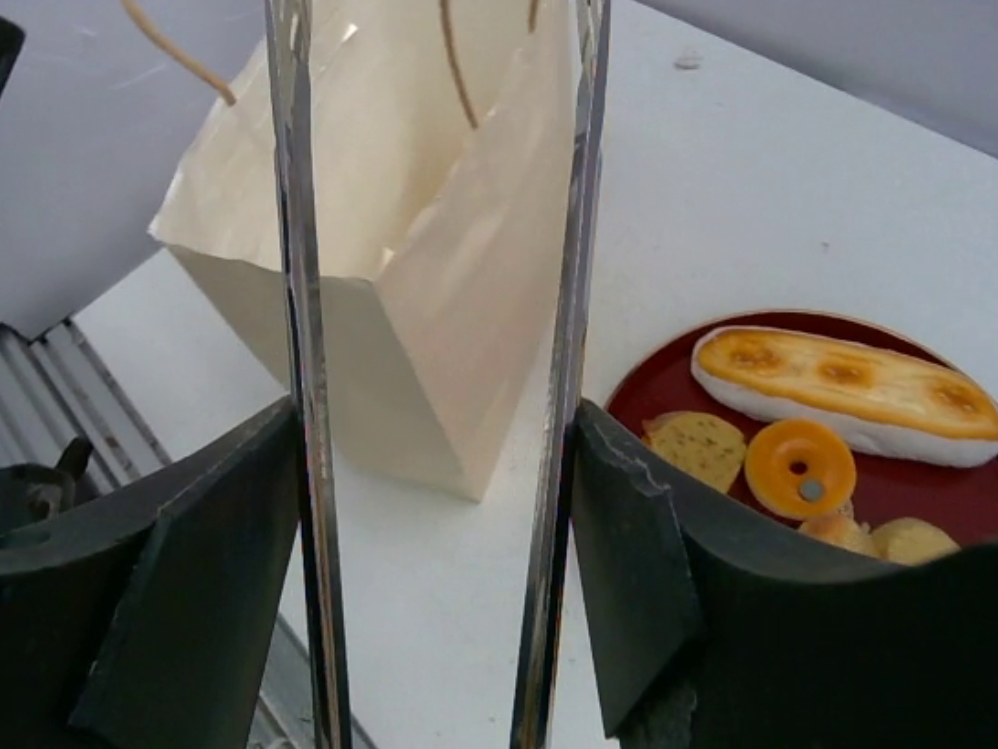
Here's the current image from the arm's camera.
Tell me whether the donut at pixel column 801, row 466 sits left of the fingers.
No
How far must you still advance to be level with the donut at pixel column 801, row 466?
The approach depth from the fingertips to the donut at pixel column 801, row 466 is about 161 millimetres.
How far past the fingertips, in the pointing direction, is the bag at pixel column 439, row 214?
Along where the gripper points, the separation between its tips and the bag at pixel column 439, row 214 is 169 millimetres.
